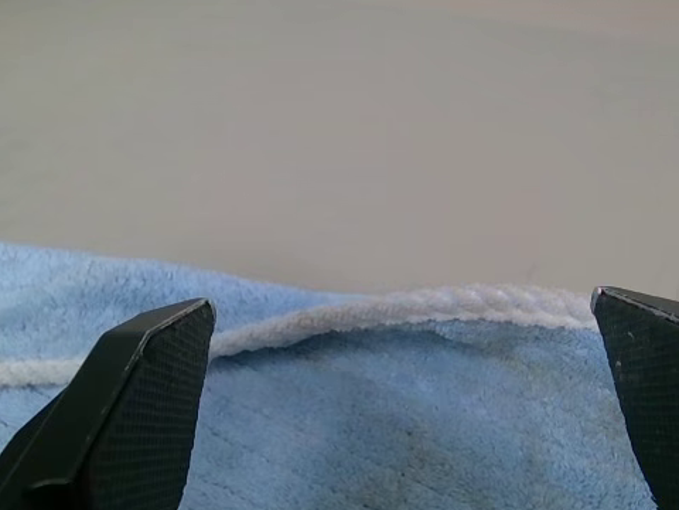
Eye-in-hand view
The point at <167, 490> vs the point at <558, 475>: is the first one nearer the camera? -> yep
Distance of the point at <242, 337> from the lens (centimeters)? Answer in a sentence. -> From the viewpoint of this photo, the point at <242, 337> is 15.2cm away.
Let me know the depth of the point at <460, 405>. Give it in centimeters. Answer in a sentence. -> The camera is separated from the point at <460, 405> by 13.6cm.
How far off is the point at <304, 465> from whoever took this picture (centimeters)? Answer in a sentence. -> From the lens, the point at <304, 465> is about 12.9cm away.
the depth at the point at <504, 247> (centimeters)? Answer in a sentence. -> From the lens, the point at <504, 247> is about 19.5cm away.
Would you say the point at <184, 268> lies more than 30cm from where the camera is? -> nope
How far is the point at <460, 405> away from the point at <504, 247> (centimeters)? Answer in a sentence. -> The actual distance between the point at <460, 405> and the point at <504, 247> is close to 7.6cm.
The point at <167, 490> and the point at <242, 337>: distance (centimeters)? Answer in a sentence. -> The distance of the point at <167, 490> from the point at <242, 337> is about 7.5cm.
